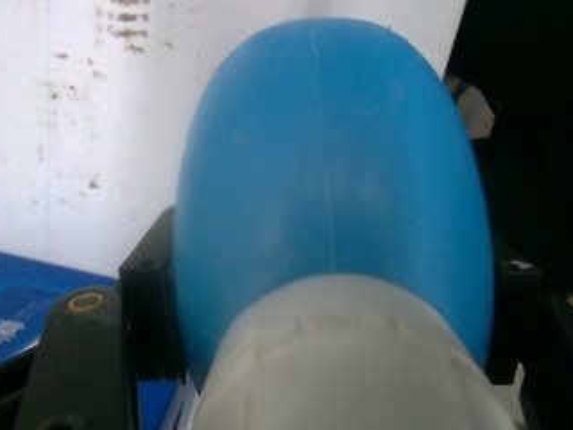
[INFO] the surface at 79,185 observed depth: 32.4 centimetres
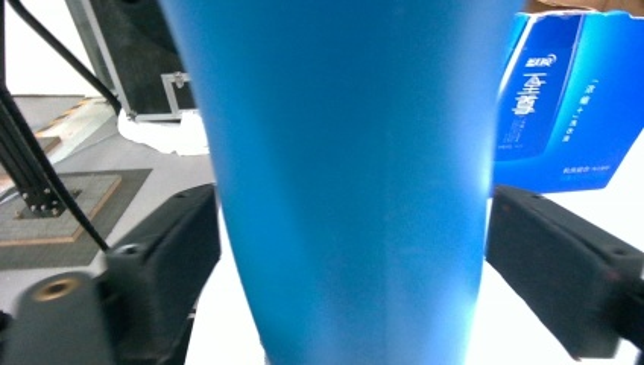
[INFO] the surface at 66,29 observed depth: 201.8 centimetres
